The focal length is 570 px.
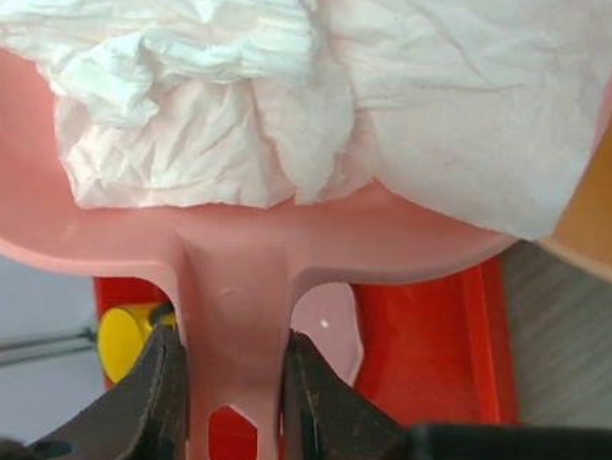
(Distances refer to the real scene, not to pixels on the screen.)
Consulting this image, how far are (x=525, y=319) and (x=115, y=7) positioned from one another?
1.214 feet

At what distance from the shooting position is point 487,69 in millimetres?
112

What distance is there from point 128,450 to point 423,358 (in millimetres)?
412

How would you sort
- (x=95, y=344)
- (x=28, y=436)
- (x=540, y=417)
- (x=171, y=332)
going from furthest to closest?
(x=95, y=344), (x=28, y=436), (x=540, y=417), (x=171, y=332)

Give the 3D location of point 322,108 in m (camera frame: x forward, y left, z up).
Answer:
(0.118, -0.003, 0.025)

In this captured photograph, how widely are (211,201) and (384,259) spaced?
0.133 feet

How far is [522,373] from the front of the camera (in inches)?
16.13

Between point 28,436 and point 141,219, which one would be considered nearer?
point 141,219

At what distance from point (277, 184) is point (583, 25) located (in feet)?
0.213

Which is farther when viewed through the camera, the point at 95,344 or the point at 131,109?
the point at 95,344

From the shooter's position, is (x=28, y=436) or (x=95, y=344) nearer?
(x=28, y=436)

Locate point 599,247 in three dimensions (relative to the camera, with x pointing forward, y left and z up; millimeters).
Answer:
(173, -86, -6)

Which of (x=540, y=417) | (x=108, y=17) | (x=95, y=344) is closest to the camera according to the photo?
(x=108, y=17)

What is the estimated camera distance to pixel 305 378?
0.339 ft

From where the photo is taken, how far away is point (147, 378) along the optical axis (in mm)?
100

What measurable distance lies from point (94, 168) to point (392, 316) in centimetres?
37.7

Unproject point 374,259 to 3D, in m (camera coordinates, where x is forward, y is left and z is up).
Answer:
(0.123, -0.014, -0.006)

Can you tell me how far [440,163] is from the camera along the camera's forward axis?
0.118 m

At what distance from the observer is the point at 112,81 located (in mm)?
112

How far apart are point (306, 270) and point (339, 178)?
24mm

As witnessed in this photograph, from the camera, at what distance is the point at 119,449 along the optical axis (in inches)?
2.65

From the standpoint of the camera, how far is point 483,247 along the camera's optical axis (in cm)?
12.1

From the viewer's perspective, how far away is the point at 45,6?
107 millimetres
